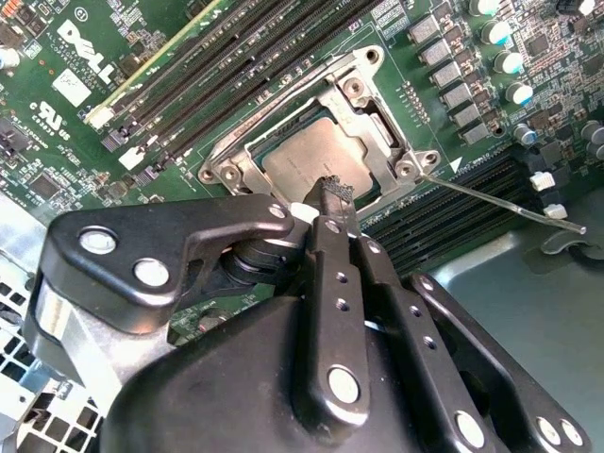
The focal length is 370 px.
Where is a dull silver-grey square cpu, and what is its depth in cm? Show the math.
Location: (297, 157)
Edge pixels: (282, 193), (363, 143)
Size in pixels = sqrt((363 - 282)^2 + (193 - 143)^2) = 95 px
Actual size: about 4.5 cm
Depth = focal length * actual size / size in pixels = 370 * 4.5 / 95 = 17.5 cm
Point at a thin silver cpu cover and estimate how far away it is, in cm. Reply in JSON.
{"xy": [375, 127], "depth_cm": 16.5}
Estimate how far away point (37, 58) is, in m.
0.158
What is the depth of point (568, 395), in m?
0.137
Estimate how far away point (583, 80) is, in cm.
16.0
